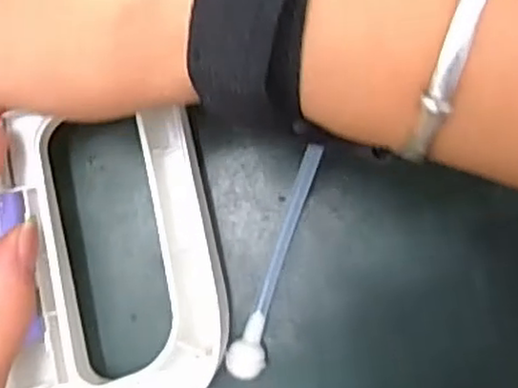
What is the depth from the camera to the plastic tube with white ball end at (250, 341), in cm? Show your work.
Opposite edges: (317, 143), (240, 379)
Physical size across the view ≈ 9.0 cm
Size in the image = √((317 − 240)² + (379 − 143)²) = 248 px
Focal length ≈ 680 px
Distance = focal length × physical size ÷ size in the image = 680 × 9.0 ÷ 248 = 24.7 cm
